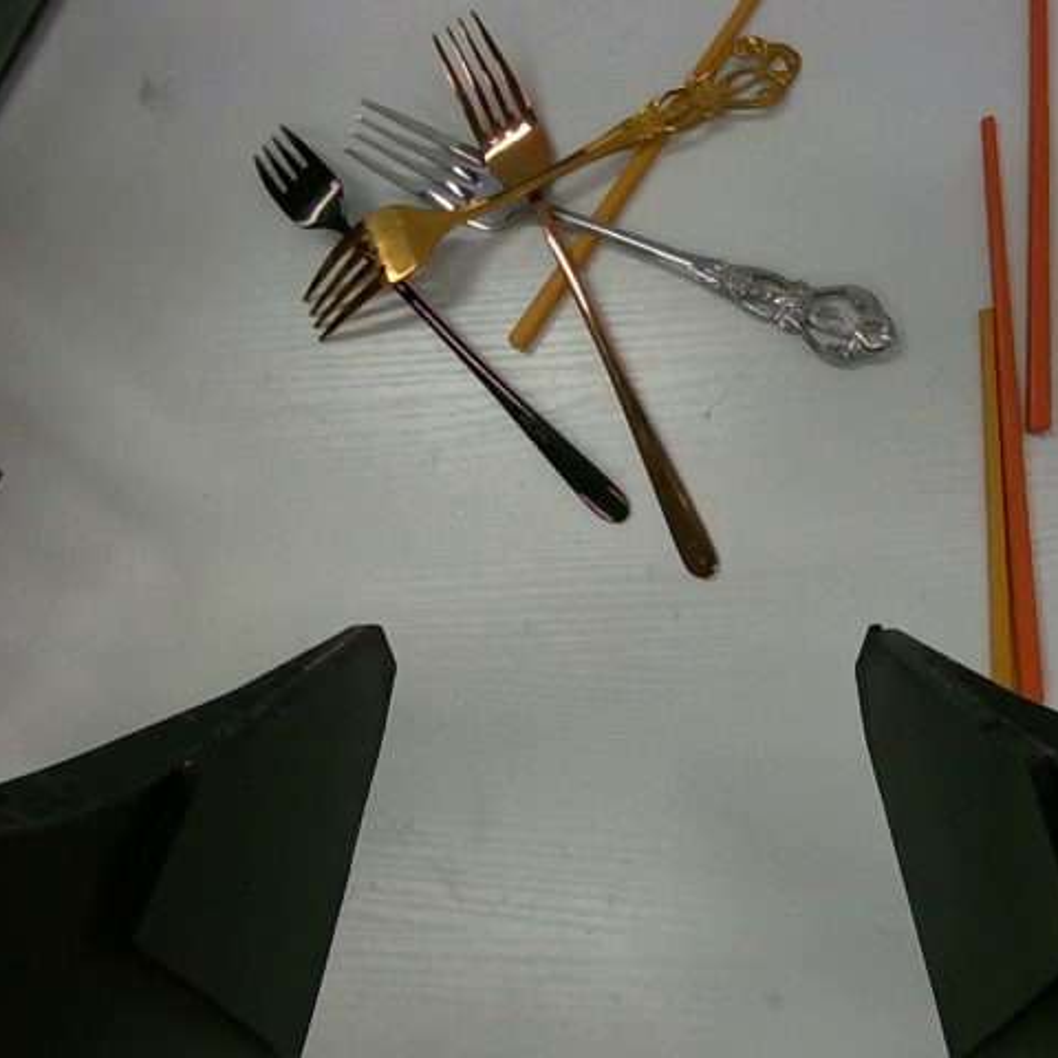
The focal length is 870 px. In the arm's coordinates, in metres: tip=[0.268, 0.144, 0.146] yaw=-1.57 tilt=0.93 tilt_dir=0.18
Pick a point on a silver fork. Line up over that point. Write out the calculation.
Silver fork: at (843, 325)
Spot straight below the gripper: (726, 610)
Error right in the picture ≈ 0.040 m
Error up in the picture ≈ 0.093 m
Picture right, in the arm's axes = (cos(yaw), sin(yaw)) = (cos(-1.57), sin(-1.57)) = (0.001, -1.000)
Picture up, in the arm's axes = (-sin(yaw), cos(yaw)) = (1.000, 0.001)
Move = error right × picture right + error up × picture up = 0.040 × (0.001, -1.000) + 0.093 × (1.000, 0.001) = (0.093, -0.040) m
Goal = tip + move = (0.268, 0.144) + (0.093, -0.040) = (0.361, 0.104) m
Length of the move = √(0.093² + (-0.040)²) = 0.101 m
Lined up before moving (within 0.02 m)? 0.101 ≥ 0.02, so no
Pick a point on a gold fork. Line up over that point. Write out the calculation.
Gold fork: at (384, 252)
Spot straight below the gripper: (726, 610)
Error right in the picture ≈ -0.115 m
Error up in the picture ≈ 0.125 m
Picture right, in the arm's axes = (cos(yaw), sin(yaw)) = (cos(-1.57), sin(-1.57)) = (0.001, -1.000)
Picture up, in the arm's axes = (-sin(yaw), cos(yaw)) = (1.000, 0.001)
Move = error right × picture right + error up × picture up = -0.115 × (0.001, -1.000) + 0.125 × (1.000, 0.001) = (0.125, 0.115) m
Goal = tip + move = (0.268, 0.144) + (0.125, 0.115) = (0.393, 0.259) m
Length of the move = √(0.125² + 0.115²) = 0.170 m
Lined up before moving (within 0.02 m)? 0.170 ≥ 0.02, so no
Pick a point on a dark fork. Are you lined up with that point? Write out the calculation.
Dark fork: at (300, 181)
Spot straight below the gripper: (726, 610)
Error right in the picture ≈ -0.152 m
Error up in the picture ≈ 0.157 m
Picture right, in the arm's axes = (cos(yaw), sin(yaw)) = (cos(-1.57), sin(-1.57)) = (0.001, -1.000)
Picture up, in the arm's axes = (-sin(yaw), cos(yaw)) = (1.000, 0.001)
Move = error right × picture right + error up × picture up = -0.152 × (0.001, -1.000) + 0.157 × (1.000, 0.001) = (0.157, 0.152) m
Goal = tip + move = (0.268, 0.144) + (0.157, 0.152) = (0.425, 0.296) m
Length of the move = √(0.157² + 0.152²) = 0.219 m
Lined up (within 0.02 m)? 0.219 ≥ 0.02, so no
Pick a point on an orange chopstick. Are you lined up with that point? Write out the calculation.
Orange chopstick: at (1010, 406)
Spot straight below the gripper: (726, 610)
Error right in the picture ≈ 0.090 m
Error up in the picture ≈ 0.063 m
Picture right, in the arm's axes = (cos(yaw), sin(yaw)) = (cos(-1.57), sin(-1.57)) = (0.001, -1.000)
Picture up, in the arm's axes = (-sin(yaw), cos(yaw)) = (1.000, 0.001)
Move = error right × picture right + error up × picture up = 0.090 × (0.001, -1.000) + 0.063 × (1.000, 0.001) = (0.063, -0.090) m
Goal = tip + move = (0.268, 0.144) + (0.063, -0.090) = (0.331, 0.054) m
Length of the move = √(0.063² + (-0.090)²) = 0.110 m
Lined up (within 0.02 m)? 0.110 ≥ 0.02, so no
